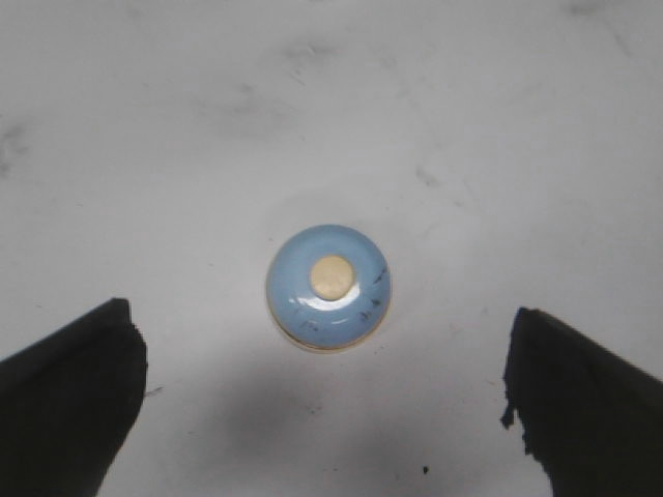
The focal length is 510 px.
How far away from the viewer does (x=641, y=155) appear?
0.973ft

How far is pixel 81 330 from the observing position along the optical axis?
0.275ft

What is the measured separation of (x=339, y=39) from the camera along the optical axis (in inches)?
12.33

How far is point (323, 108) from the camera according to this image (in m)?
0.297

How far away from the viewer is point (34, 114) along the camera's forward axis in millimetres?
284

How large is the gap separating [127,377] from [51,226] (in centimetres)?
20.4

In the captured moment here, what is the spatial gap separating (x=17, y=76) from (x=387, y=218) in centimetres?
22.6

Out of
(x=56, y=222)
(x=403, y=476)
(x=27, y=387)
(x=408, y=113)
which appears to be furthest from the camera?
(x=408, y=113)

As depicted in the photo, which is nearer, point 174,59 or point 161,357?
point 161,357

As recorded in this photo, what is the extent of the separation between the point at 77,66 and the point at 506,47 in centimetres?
25.6

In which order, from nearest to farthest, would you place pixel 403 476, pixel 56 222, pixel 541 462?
pixel 541 462 < pixel 403 476 < pixel 56 222

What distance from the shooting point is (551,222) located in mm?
281

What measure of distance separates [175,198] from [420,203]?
0.133 metres

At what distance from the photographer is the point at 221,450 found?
237mm

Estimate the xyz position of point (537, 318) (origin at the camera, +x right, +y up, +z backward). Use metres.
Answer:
(0.037, -0.017, -0.093)

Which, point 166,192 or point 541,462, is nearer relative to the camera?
point 541,462

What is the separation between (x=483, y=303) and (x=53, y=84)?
0.878ft

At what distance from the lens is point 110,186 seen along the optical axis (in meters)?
0.274

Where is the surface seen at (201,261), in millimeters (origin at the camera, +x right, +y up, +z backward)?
(-68, -19, -264)

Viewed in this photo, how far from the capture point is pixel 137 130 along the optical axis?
285 millimetres

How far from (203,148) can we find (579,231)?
21.2 cm

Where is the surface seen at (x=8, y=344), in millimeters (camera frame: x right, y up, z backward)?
(-155, -57, -245)

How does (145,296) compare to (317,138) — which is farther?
(317,138)
